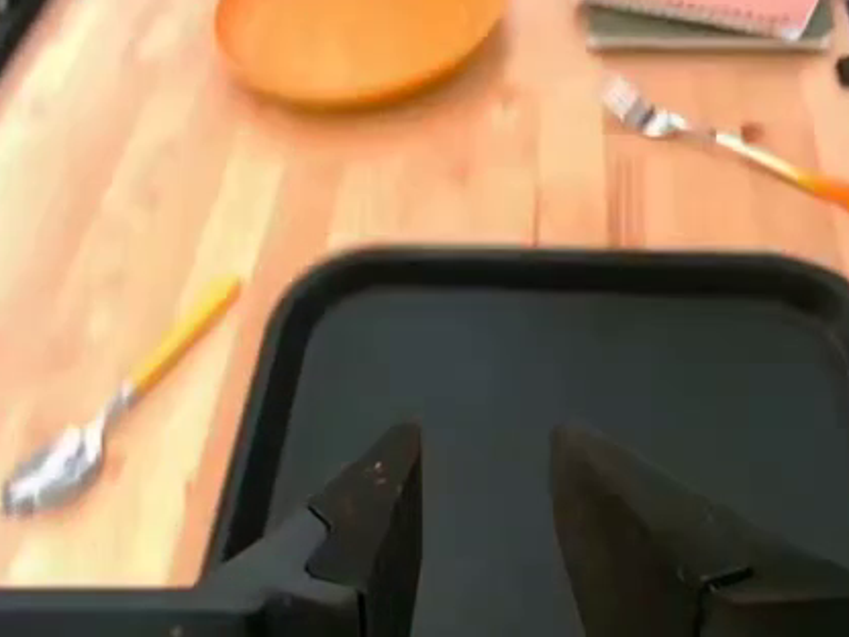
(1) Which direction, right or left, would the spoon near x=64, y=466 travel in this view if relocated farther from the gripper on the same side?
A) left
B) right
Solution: A
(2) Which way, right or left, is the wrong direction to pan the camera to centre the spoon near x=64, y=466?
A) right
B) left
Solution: A
